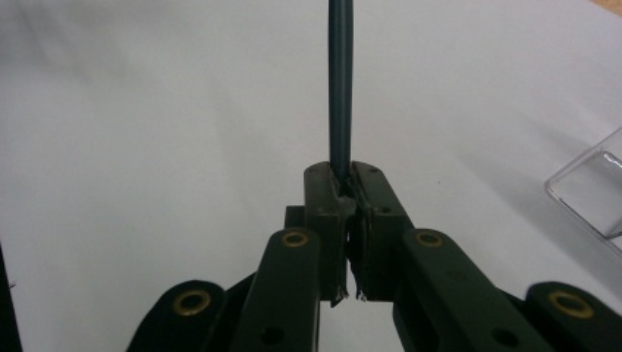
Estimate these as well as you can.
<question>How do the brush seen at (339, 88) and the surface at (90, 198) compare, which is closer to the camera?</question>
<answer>The brush seen at (339, 88)</answer>
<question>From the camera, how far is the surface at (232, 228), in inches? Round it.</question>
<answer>8in</answer>
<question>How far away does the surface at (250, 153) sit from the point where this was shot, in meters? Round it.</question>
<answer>0.23m</answer>
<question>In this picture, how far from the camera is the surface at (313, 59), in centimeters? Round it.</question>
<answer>27cm</answer>
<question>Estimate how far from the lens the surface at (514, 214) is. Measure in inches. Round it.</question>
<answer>8in</answer>
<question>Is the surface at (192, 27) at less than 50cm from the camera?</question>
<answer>Yes</answer>
